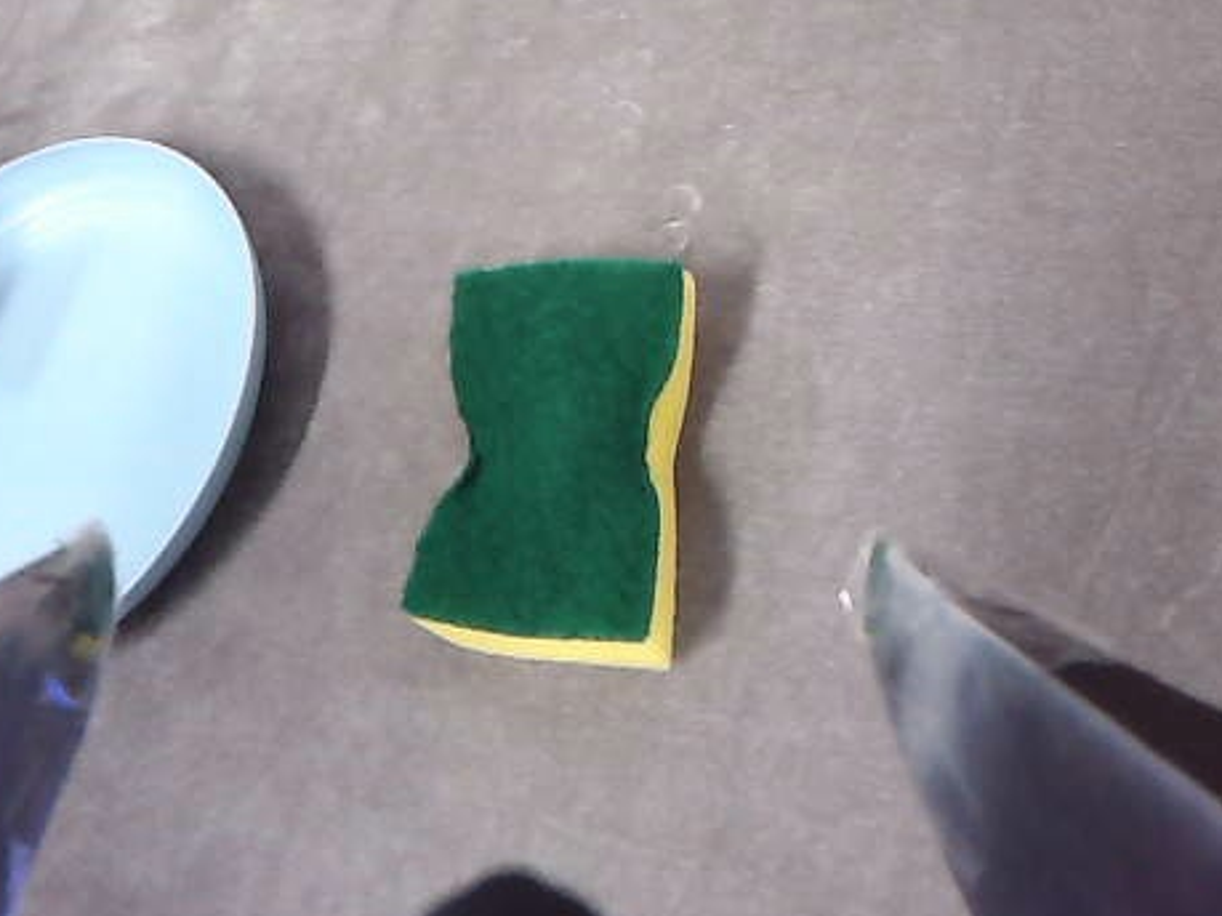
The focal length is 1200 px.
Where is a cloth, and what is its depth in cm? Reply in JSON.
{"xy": [557, 454], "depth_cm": 30.4}
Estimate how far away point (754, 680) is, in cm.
29.5
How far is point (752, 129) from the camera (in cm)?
36.0
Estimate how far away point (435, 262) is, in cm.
39.0
